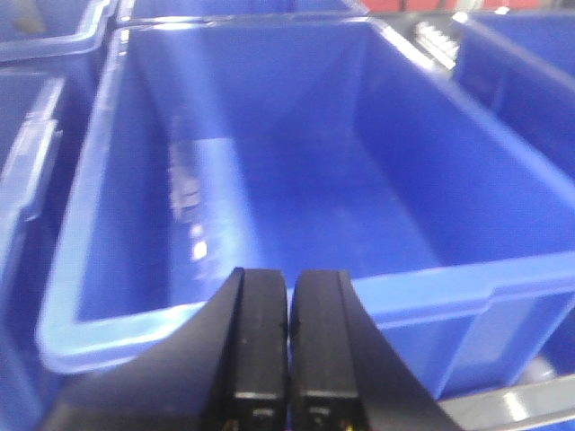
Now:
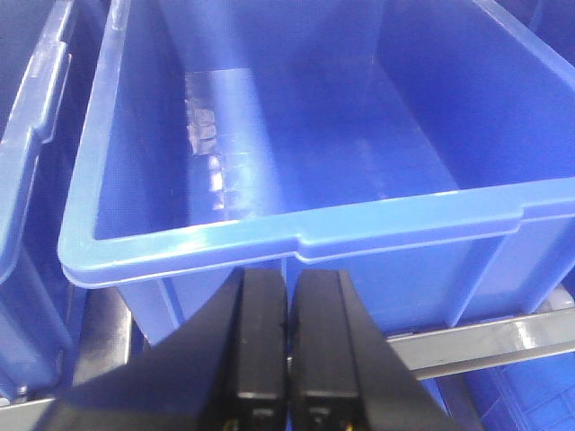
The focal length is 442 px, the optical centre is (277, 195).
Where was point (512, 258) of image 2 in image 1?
[487, 333]
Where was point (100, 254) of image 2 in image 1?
[80, 338]
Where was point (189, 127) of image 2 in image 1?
[171, 195]
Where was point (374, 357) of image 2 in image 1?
on the gripper
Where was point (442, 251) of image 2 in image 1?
[419, 328]
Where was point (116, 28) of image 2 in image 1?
[106, 107]
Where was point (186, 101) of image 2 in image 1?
[170, 169]
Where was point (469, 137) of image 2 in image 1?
[442, 209]
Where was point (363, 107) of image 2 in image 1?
[341, 176]
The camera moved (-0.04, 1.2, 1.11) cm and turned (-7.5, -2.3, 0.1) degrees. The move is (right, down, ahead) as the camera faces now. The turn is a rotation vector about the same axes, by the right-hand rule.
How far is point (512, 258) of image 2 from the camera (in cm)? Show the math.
In image 1: (487, 333)
Lens distortion: small
Without the rotation = (487, 333) rotated by (7.5, 2.3, -0.1) degrees = (502, 273)
Shift in y = 273 - 258 = 15 px
Pixels from centre = 273 - 195 = 78 px
Depth = (focal length × move down - pixels from centre × move ahead) / shift = (442 × 1.2 - 78 × 1.11) / 15 = (530.4 - 86.58) / 15 = 443.82 / 15 = 29.6 cm
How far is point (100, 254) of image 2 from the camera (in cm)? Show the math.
In image 1: (80, 338)
Lens distortion: small
Without the rotation = (80, 338) rotated by (7.5, 2.3, -0.1) degrees = (107, 275)
Shift in y = 275 - 254 = 21 px
Pixels from centre = 275 - 195 = 80 px
Depth = (focal length × move down - pixels from centre × move ahead) / shift = (442 × 1.2 - 80 × 1.11) / 21 = (530.4 - 88.8) / 21 = 441.6 / 21 = 21.0 cm
